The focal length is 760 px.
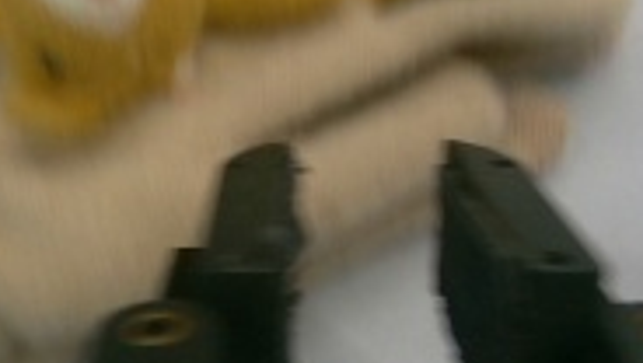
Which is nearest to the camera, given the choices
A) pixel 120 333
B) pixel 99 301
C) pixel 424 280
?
pixel 120 333

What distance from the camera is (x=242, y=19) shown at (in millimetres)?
163

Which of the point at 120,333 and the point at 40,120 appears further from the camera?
the point at 40,120

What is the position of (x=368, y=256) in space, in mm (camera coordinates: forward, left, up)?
(157, -9, -15)

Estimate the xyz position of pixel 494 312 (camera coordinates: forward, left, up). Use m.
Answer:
(0.079, -0.018, -0.013)

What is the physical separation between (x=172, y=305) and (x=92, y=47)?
0.288 feet

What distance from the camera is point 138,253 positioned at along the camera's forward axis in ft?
0.434

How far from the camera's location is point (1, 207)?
149mm

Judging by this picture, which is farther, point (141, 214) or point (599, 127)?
point (599, 127)

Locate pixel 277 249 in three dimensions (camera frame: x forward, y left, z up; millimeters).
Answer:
(80, 5, -7)

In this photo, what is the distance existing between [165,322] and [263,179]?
0.028 m

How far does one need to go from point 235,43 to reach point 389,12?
0.035 meters

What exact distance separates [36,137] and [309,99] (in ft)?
0.185

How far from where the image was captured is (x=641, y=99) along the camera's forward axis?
0.590 feet

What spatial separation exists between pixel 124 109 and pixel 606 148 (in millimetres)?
107

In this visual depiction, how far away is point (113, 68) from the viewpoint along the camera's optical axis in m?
0.150

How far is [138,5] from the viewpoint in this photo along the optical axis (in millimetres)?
149

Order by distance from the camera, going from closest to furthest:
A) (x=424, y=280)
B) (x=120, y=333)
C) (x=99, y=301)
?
(x=120, y=333)
(x=99, y=301)
(x=424, y=280)

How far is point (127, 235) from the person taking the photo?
13.4 centimetres

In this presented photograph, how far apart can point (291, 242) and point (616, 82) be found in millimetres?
126

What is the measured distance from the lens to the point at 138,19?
0.149 m

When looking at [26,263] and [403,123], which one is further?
[403,123]

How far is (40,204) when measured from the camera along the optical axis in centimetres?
14.8
